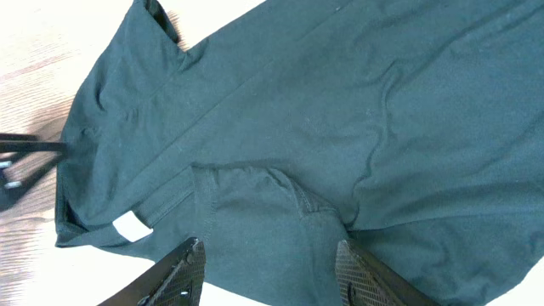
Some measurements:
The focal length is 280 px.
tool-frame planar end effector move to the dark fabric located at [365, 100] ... right: 0.099 meters; up: 0.001 meters
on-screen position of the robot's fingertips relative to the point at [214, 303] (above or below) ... above
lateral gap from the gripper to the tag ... left: 0.160 meters
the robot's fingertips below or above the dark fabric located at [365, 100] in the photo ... below
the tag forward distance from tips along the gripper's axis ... 0.179 meters
